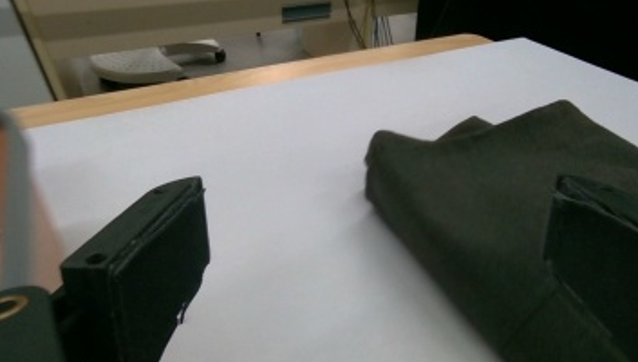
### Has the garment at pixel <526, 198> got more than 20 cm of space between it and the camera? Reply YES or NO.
YES

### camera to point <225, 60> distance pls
205.1 cm

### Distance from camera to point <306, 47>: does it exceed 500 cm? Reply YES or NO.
NO

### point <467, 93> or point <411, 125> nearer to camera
Point <411, 125>

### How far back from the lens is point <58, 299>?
6.4 cm

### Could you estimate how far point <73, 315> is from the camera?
6.3 cm

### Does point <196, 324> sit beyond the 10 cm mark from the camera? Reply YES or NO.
YES

